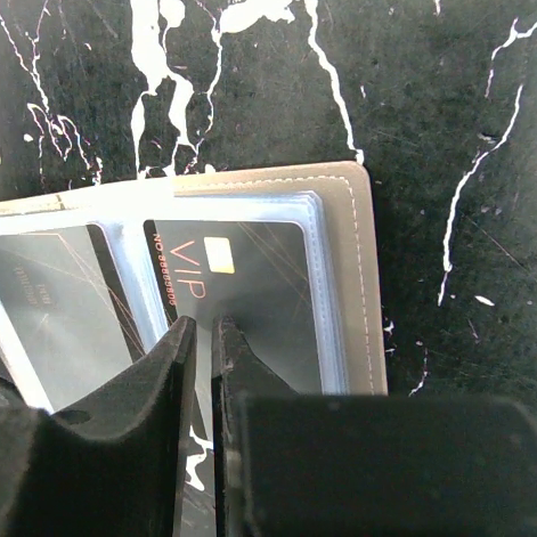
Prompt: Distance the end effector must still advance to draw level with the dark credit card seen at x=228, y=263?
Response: 1.0 centimeters

